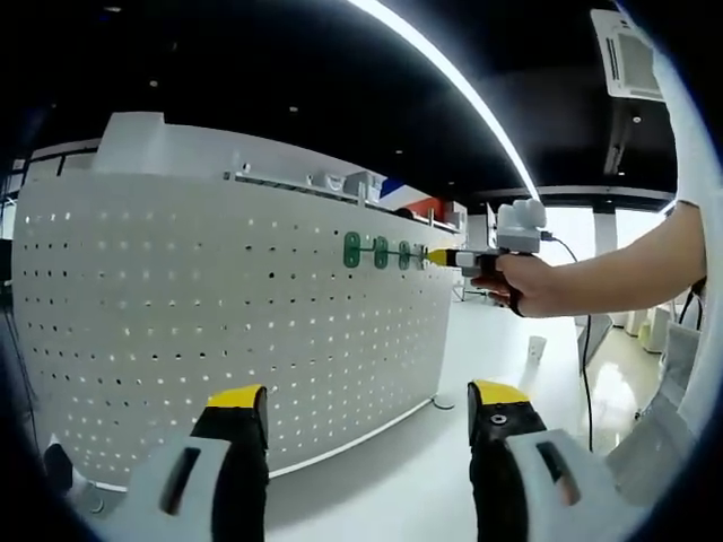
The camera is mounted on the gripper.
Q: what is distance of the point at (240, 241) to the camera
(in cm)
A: approximately 20.5 centimeters
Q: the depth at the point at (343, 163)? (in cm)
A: approximately 319.9 centimeters
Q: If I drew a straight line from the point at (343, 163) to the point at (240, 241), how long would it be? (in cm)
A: approximately 340.2 centimeters
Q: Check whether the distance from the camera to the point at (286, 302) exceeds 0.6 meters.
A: no
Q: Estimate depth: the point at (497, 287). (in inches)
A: approximately 12.8 inches
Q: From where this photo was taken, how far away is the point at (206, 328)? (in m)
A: approximately 0.186 meters
